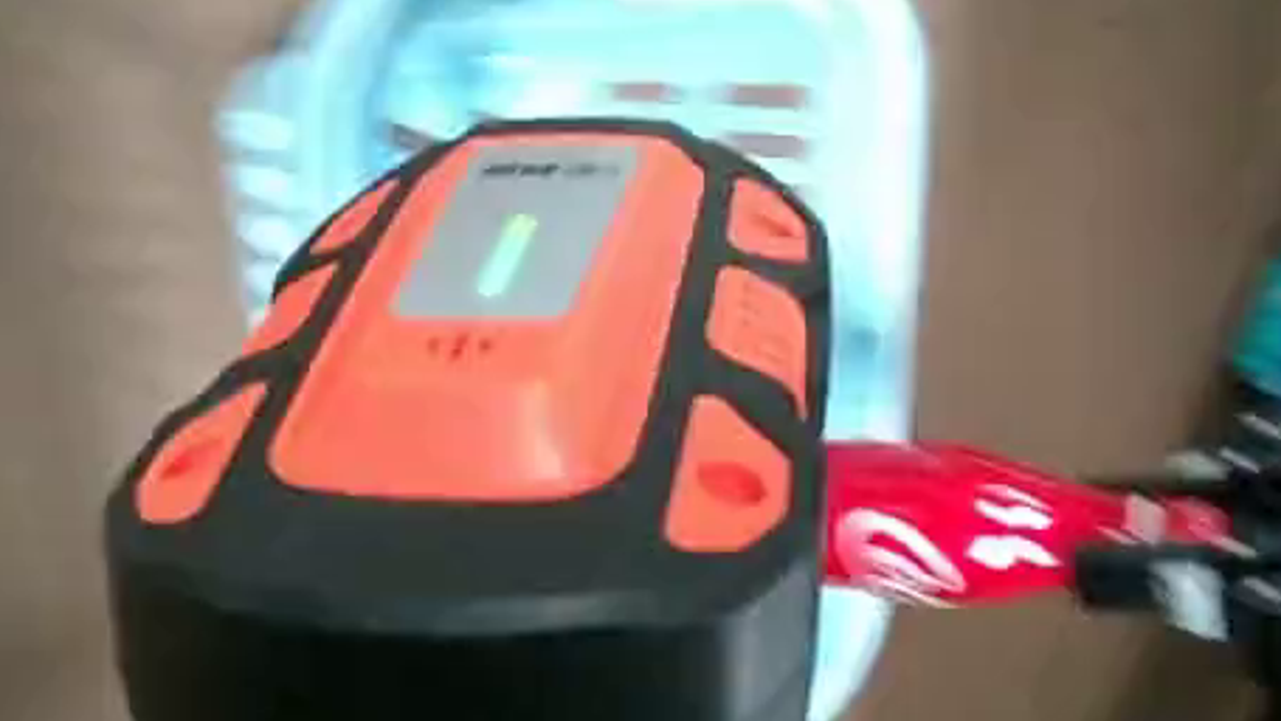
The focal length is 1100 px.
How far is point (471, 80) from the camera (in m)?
0.377
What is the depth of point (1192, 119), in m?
0.793
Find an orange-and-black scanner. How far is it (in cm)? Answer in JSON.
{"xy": [463, 567], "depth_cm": 8.0}
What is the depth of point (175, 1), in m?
0.407
